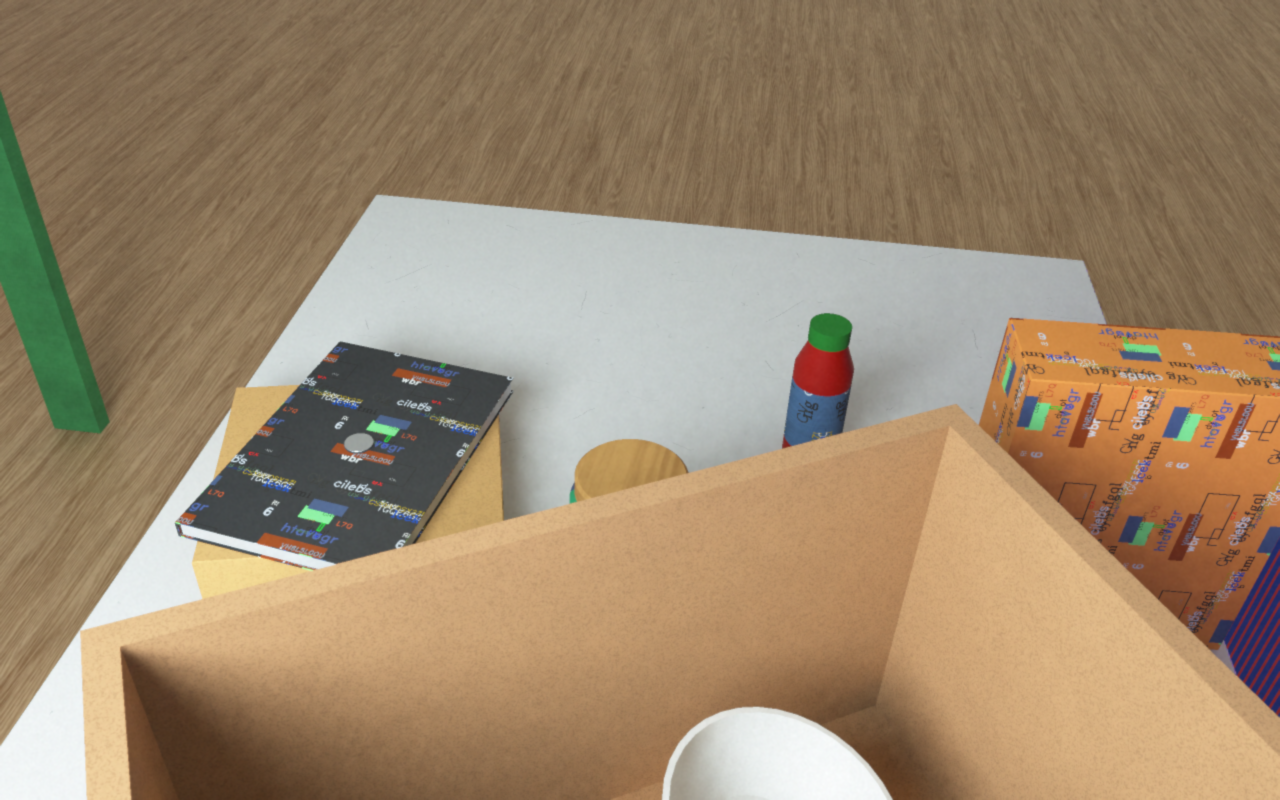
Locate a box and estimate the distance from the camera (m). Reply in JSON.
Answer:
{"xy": [1152, 450], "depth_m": 0.622}

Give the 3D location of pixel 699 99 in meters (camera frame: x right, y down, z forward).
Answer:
(0.159, -0.804, 2.977)

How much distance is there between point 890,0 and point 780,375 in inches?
123.00

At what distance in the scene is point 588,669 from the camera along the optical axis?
0.537 meters

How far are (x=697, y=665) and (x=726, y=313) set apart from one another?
0.491 metres

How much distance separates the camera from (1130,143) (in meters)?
2.852

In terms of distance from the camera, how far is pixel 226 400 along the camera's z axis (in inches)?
74.35

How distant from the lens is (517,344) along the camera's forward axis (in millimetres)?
959

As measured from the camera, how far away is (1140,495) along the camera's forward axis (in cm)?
64.2

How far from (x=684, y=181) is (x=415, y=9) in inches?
53.92

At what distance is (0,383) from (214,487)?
4.685 ft

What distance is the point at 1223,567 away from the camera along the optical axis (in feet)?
2.205

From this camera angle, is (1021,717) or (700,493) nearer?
(700,493)

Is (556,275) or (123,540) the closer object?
(556,275)

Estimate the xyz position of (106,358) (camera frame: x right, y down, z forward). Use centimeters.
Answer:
(-94.5, -7.3, 197.0)

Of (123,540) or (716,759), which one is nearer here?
(716,759)

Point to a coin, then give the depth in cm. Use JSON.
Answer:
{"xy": [358, 443], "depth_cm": 77.0}

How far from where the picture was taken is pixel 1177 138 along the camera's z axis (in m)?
2.887

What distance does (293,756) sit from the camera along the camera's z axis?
0.489 metres
